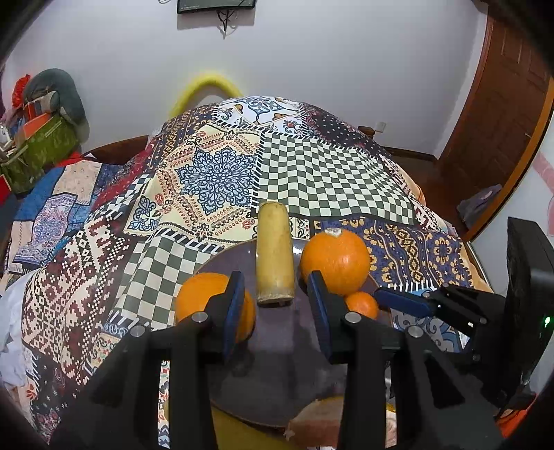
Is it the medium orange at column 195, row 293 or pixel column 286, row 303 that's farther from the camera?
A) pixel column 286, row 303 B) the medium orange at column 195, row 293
A
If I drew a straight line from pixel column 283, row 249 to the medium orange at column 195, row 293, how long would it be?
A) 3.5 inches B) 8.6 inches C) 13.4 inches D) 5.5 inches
A
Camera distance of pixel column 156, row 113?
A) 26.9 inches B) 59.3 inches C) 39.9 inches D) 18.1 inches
C
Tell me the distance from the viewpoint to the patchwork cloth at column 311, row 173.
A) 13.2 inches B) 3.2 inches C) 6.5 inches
A
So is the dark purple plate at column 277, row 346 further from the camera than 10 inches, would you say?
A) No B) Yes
A
